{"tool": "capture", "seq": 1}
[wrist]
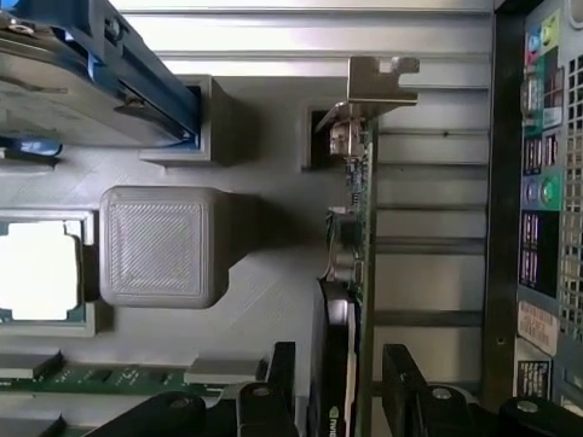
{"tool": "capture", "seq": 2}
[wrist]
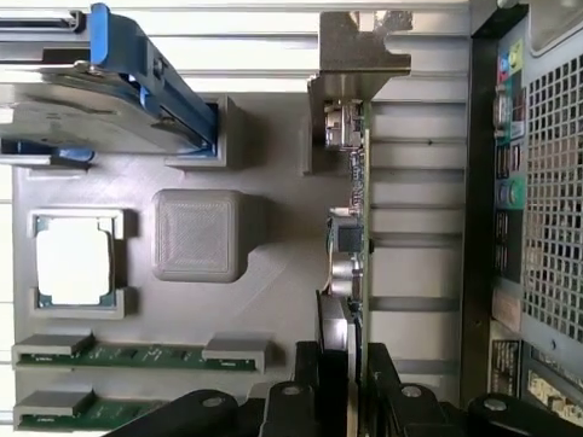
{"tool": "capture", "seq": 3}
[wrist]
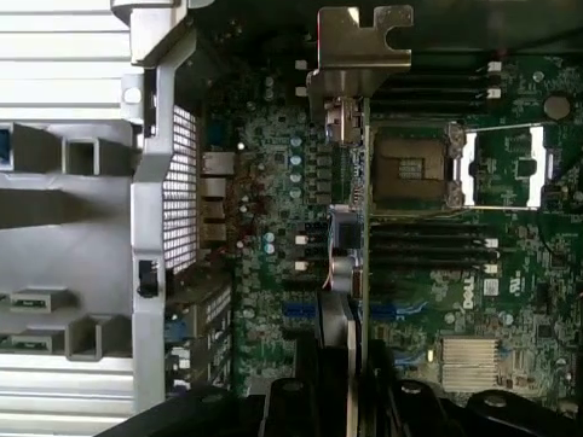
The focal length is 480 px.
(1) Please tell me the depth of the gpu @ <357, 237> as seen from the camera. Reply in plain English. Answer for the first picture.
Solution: The camera sees the gpu @ <357, 237> at a depth of 0.181 metres.
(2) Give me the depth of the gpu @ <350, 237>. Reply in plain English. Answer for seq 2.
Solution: From the lens, the gpu @ <350, 237> is about 0.155 metres away.
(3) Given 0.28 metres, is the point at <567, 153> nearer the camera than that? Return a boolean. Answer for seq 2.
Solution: True
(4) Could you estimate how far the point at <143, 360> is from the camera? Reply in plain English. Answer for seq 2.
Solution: The estimated depth of the point at <143, 360> from the camera is 0.273 metres.
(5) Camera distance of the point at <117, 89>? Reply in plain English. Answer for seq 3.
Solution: The distance between the camera and the point at <117, 89> comes out to 0.418 metres.
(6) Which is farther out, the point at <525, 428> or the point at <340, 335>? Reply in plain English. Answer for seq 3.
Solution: Out of the point at <525, 428> and the point at <340, 335>, the one further from the camera is the point at <340, 335>.
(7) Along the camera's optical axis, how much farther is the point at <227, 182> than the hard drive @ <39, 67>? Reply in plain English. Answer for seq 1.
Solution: From the camera, the point at <227, 182> is more distant than the hard drive @ <39, 67> by 0.132 metres.
